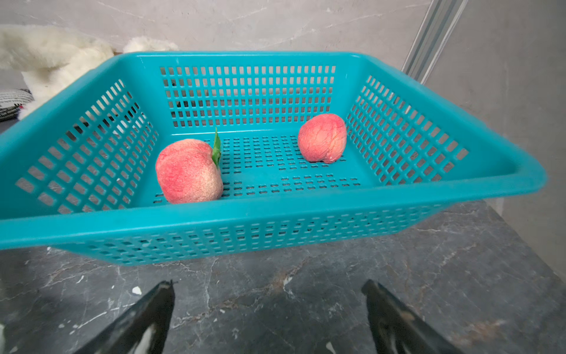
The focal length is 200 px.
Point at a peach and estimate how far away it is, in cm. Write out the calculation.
Position in the image: (321, 139)
Endpoints: (297, 138), (346, 138)
Apparent size = 346 − 297 = 49 px
Real size ≈ 6.0 cm
Distance from the camera = focal length × real size ÷ apparent size = 200 × 6.0 ÷ 49 = 24.5 cm
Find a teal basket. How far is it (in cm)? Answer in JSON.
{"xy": [423, 159], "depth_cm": 19.8}
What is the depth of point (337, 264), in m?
0.187
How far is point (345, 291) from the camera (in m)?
0.172
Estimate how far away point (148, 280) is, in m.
0.171
